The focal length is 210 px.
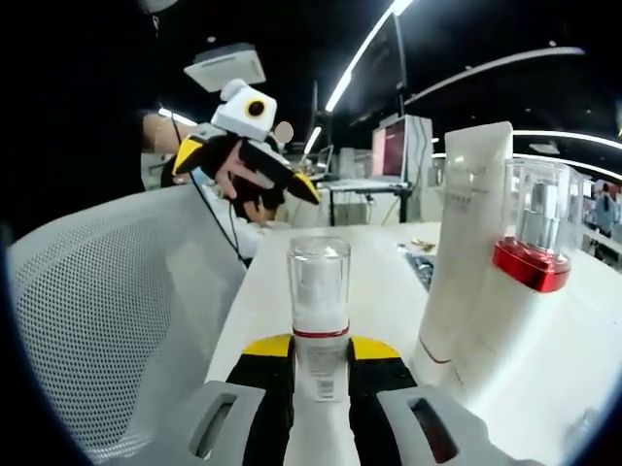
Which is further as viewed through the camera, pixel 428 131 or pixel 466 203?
pixel 428 131

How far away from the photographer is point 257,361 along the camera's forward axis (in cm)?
7.4

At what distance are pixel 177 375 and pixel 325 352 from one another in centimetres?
16.8

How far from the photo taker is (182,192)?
0.835ft

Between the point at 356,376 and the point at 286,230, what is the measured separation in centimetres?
56.3

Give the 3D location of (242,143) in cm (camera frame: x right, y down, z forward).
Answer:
(-11.2, -13.8, 24.6)

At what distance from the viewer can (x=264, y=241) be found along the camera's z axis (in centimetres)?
51.7

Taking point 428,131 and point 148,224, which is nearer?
point 148,224

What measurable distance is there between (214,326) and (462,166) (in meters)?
0.296

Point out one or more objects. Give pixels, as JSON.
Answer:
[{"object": "grey mesh chair", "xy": [107, 311]}, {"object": "clear cap", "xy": [320, 291]}]

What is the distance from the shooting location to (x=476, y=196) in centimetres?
8.7

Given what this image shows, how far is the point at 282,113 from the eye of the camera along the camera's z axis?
4.148 m

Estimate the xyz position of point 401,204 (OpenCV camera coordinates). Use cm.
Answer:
(33.4, -16.1, 81.8)

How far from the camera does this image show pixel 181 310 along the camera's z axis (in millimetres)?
192

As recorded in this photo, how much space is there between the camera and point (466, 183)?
94 millimetres

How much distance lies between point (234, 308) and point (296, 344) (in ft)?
0.579

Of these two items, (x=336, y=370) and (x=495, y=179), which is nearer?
(x=495, y=179)

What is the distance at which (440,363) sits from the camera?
106mm
